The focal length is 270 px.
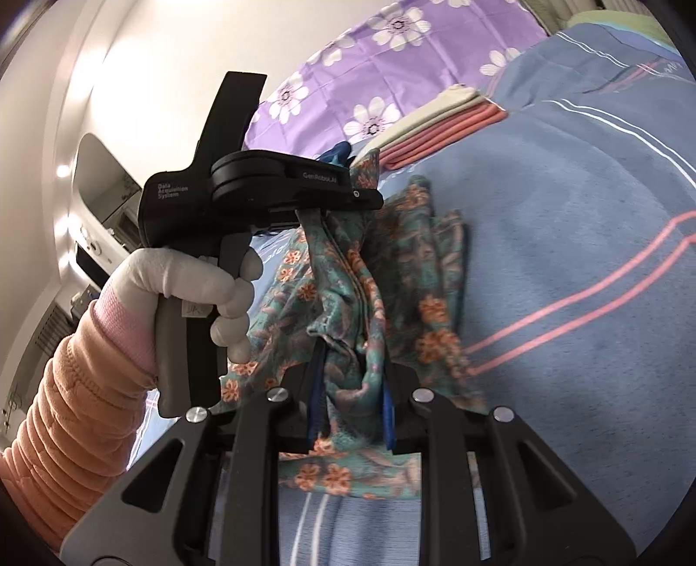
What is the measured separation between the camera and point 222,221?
0.378 ft

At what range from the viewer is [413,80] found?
0.781 m

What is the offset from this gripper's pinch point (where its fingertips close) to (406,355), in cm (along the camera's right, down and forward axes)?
(3.2, 0.9, 1.9)

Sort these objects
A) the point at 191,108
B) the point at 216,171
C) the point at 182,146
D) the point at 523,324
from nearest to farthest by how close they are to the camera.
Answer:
the point at 216,171
the point at 523,324
the point at 191,108
the point at 182,146

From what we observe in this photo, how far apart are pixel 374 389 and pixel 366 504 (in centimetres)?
8.2

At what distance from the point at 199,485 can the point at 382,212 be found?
25.9 centimetres

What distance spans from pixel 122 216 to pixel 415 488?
16.343ft

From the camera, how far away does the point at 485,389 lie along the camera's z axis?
11.3cm

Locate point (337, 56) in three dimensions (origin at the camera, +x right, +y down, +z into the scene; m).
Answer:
(-0.050, -0.933, 0.839)

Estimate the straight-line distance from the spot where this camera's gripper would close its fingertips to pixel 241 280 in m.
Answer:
0.068

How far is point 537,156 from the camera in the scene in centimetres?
17.4

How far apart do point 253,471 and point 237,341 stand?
9.4cm

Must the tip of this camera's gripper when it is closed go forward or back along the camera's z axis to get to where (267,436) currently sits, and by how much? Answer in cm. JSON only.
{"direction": "back", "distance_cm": 7.1}

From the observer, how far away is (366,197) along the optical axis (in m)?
0.177

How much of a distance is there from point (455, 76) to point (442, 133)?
72.2cm

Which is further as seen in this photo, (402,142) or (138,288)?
(402,142)

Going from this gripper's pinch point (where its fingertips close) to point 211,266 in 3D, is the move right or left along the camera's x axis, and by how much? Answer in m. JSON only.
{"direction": "left", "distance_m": 0.068}

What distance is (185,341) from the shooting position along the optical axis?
0.383 feet

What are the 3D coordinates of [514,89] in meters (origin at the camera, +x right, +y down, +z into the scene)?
(0.372, -0.423, 0.399)

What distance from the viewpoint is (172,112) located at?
3.851 ft

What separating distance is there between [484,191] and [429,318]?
0.135 m

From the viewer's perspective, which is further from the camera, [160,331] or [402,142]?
[402,142]

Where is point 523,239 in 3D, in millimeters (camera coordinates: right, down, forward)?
(116, -26, 150)

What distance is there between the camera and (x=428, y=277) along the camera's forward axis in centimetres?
17.2

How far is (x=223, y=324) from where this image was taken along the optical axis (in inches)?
4.90

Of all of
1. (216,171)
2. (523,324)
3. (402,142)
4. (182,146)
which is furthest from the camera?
(182,146)

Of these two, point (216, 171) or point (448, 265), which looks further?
point (448, 265)
